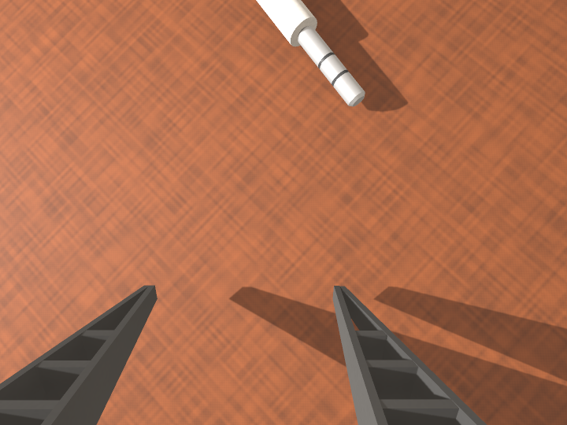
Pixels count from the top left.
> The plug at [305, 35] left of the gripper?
no
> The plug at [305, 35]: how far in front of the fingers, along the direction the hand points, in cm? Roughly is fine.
4 cm
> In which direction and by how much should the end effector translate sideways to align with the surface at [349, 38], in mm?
right: 34 mm
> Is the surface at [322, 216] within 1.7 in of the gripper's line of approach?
yes
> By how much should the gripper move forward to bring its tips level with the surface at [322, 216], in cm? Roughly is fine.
2 cm
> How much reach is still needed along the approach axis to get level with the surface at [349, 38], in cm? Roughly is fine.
5 cm
